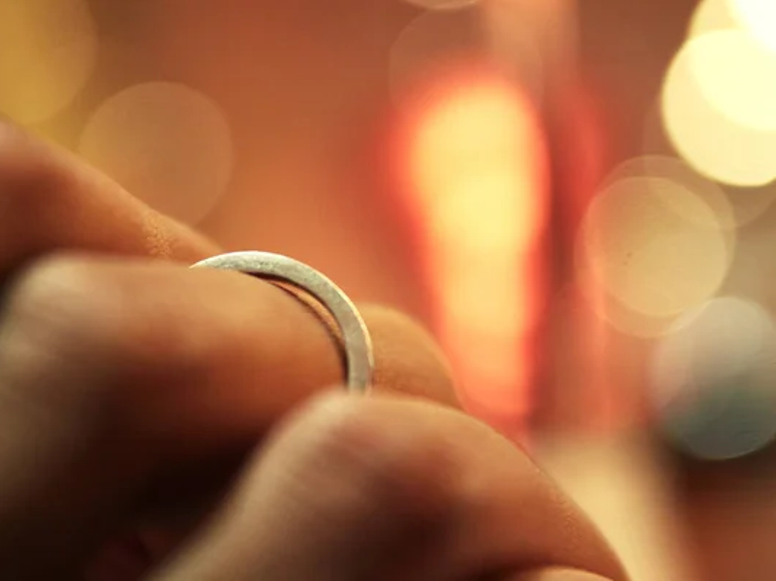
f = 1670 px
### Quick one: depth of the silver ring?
0.153 metres

